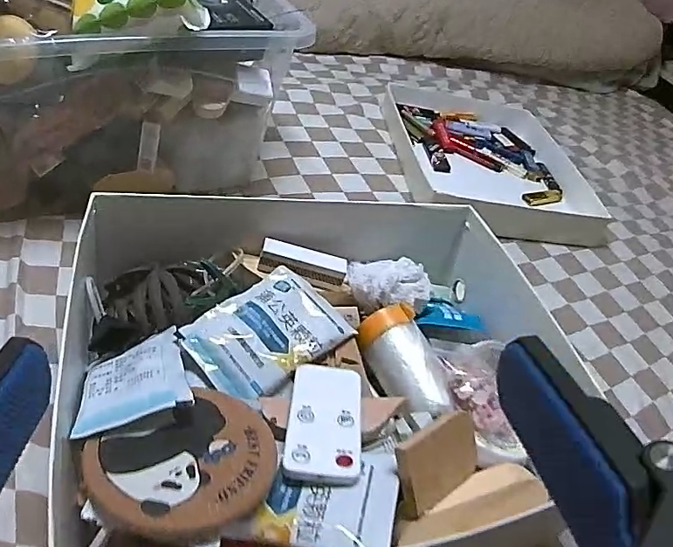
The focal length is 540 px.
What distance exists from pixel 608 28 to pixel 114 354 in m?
1.319

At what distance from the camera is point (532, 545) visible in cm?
30.4

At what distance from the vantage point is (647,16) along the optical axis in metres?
1.128

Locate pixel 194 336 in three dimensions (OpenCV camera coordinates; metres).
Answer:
(-0.084, 0.040, 0.314)

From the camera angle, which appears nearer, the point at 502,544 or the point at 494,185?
the point at 502,544

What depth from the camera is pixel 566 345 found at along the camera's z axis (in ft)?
1.093

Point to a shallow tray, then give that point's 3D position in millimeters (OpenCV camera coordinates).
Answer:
(502, 183), at (239, -122, 736)

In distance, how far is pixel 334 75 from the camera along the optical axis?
907 millimetres

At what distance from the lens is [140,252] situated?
0.380 metres

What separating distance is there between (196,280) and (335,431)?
6.44 inches

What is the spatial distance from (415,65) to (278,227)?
0.774 meters

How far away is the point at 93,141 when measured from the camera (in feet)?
1.492

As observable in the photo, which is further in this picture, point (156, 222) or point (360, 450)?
point (156, 222)

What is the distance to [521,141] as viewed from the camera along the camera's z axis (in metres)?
0.846

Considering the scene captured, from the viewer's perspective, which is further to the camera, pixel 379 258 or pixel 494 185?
pixel 494 185

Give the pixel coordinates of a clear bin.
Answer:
[118, 95]

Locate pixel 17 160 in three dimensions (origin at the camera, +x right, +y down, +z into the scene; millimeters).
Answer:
(-293, -97, 424)

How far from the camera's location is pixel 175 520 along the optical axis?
0.212m

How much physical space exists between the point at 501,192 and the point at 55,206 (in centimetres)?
56.1
